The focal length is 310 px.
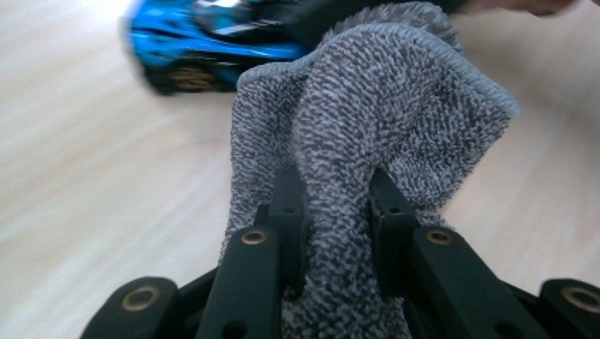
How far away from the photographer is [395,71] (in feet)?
0.266

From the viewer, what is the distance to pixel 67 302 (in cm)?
11.5

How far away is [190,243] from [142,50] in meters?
0.092

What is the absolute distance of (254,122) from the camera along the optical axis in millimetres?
99

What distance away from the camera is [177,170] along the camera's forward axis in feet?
0.463

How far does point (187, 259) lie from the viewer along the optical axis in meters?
0.127

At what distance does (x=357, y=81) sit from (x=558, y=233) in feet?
0.498

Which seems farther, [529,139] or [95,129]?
[529,139]

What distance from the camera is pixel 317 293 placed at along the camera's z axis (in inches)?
2.51

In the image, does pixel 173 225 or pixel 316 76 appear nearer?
pixel 316 76

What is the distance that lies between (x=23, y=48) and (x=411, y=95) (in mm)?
190

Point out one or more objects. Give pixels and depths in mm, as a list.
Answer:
- grey knitted cloth (368, 119): 79 mm

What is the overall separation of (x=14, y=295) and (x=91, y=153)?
61mm

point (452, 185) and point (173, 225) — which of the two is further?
point (173, 225)

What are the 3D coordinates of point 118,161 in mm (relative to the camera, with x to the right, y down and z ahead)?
(-83, -4, 139)

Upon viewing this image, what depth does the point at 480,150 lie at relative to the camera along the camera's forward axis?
8.8cm

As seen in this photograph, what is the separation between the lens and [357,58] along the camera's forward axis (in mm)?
82

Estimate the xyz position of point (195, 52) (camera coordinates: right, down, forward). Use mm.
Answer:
(-47, -53, 139)
